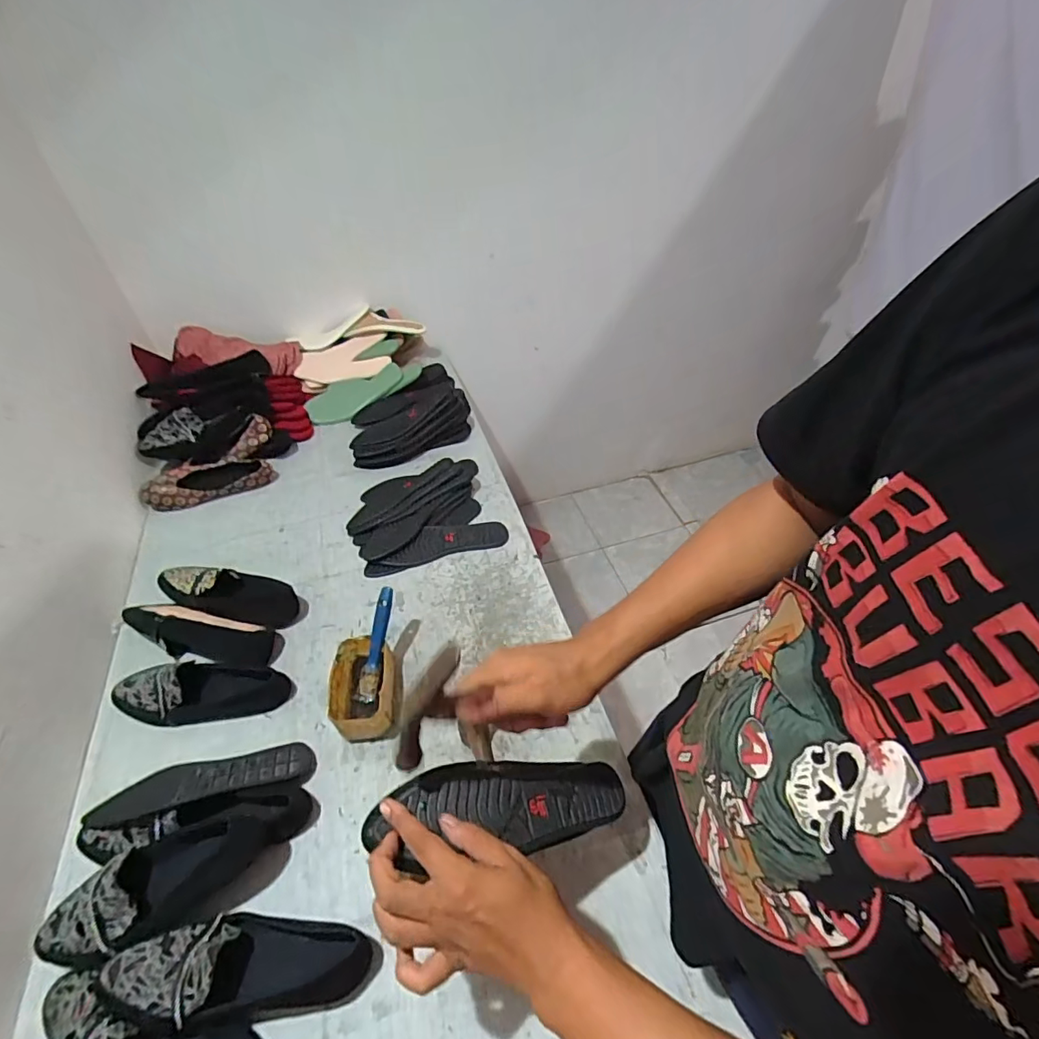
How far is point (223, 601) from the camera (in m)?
0.764
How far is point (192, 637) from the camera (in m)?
0.731
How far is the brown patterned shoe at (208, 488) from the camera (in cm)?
97.9
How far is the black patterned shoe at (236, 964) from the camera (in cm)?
48.5
